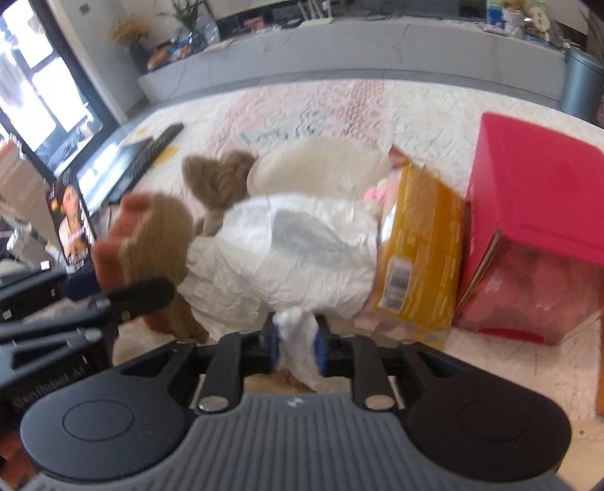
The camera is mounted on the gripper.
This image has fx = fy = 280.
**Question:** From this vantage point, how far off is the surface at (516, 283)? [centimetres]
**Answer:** 13.0 cm

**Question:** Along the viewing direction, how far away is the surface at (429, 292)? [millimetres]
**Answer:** 167 mm

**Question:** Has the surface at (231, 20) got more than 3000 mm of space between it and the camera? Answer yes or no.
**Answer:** No

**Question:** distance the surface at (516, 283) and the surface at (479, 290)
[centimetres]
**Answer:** 2.6 cm

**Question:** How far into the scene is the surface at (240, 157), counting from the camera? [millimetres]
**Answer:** 285 mm

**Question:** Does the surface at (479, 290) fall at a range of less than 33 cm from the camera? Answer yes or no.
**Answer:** Yes

